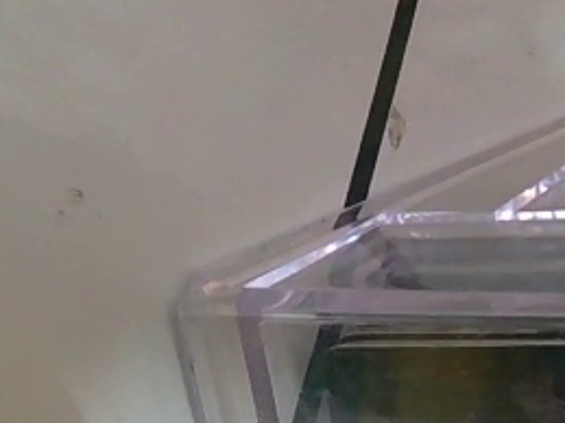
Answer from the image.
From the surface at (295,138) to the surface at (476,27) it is 4 cm.
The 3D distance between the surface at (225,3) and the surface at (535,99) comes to 7 cm.
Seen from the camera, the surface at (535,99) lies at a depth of 15 cm.
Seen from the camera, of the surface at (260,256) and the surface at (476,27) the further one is the surface at (476,27).
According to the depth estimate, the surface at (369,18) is 12 cm from the camera.
